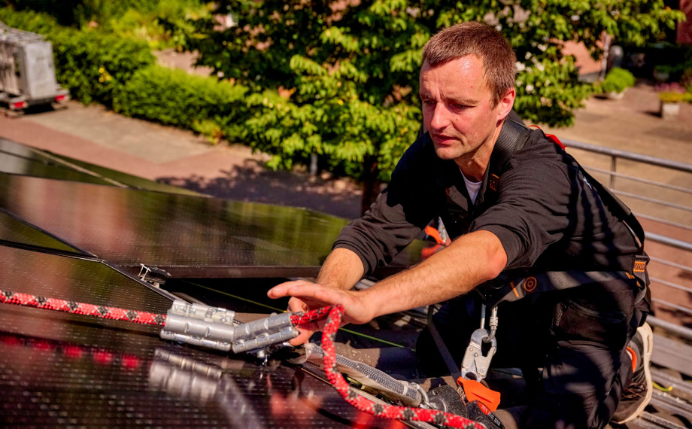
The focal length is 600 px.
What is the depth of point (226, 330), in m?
1.566
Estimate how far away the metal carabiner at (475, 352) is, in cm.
232.6
